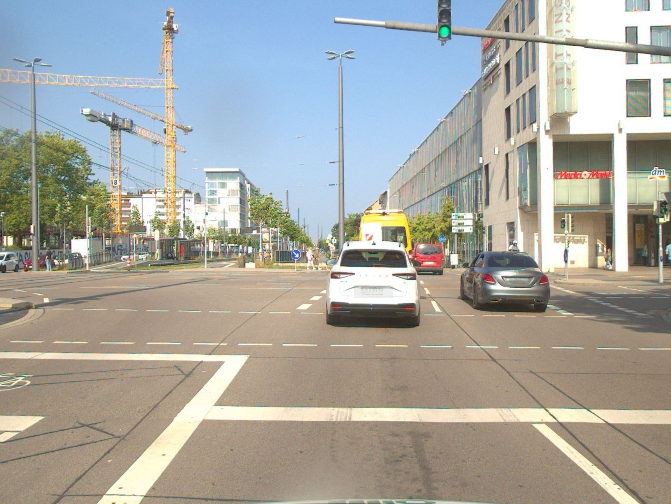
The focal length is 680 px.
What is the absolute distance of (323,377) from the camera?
26.6 feet

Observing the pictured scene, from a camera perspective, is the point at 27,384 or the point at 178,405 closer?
the point at 178,405

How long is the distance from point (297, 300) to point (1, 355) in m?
10.5

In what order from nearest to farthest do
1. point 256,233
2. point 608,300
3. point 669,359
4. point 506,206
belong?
point 669,359 → point 608,300 → point 506,206 → point 256,233

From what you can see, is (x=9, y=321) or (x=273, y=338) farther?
(x=9, y=321)

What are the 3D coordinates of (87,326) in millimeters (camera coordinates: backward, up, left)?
(-12575, -1313, 4574)

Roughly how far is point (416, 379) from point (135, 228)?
63.3m

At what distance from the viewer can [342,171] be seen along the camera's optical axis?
159 feet

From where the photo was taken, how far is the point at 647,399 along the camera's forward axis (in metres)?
7.01

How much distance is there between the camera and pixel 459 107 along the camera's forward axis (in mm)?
76349

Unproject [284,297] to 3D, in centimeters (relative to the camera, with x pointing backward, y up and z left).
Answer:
(-2004, -129, 150)

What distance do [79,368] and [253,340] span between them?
3.14 meters

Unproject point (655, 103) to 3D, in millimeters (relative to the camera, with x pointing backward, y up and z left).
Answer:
(-46921, 9866, -22345)

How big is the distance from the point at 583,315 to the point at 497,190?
148 feet

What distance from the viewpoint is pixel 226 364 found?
888 cm

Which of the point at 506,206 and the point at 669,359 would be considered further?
the point at 506,206

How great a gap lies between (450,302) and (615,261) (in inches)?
1287

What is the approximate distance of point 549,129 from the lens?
47.1m

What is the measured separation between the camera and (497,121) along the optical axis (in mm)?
58502

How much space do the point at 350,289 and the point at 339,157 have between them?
37011mm

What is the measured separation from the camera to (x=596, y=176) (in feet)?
155

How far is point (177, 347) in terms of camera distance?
1017 cm

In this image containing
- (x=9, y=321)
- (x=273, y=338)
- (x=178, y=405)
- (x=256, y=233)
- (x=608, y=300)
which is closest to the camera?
(x=178, y=405)
